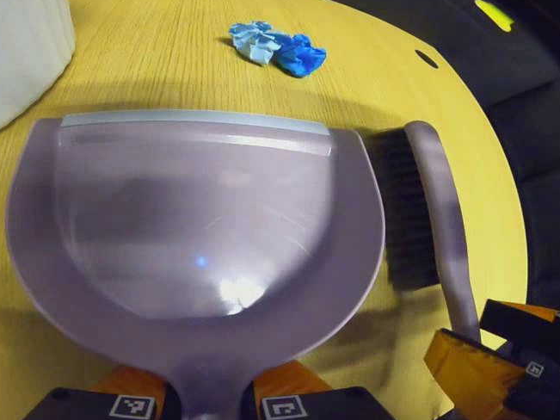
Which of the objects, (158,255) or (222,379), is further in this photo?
(158,255)

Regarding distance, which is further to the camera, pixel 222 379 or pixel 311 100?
pixel 311 100

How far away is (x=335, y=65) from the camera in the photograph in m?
0.273

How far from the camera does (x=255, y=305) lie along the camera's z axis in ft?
0.485

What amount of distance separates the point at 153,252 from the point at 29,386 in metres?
0.164

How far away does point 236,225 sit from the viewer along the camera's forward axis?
16.0 centimetres

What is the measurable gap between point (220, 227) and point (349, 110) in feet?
0.621

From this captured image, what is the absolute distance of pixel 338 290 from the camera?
14.4 centimetres

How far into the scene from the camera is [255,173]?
0.553 ft

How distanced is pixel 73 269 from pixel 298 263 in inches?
5.21

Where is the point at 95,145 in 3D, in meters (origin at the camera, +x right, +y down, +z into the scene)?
(-0.107, -0.049, 0.135)

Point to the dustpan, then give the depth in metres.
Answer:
(195, 222), 0.153 metres

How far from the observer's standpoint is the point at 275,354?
109 mm

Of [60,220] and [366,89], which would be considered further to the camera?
[366,89]

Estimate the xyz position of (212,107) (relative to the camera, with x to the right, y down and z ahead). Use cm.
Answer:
(-4.7, -9.2, 19.6)

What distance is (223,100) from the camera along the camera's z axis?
0.661 ft

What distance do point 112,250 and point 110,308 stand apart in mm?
38

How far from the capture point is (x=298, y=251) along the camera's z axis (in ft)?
0.549
